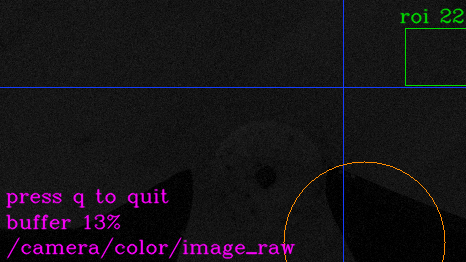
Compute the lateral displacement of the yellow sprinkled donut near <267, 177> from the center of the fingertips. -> 0.5 centimeters to the right
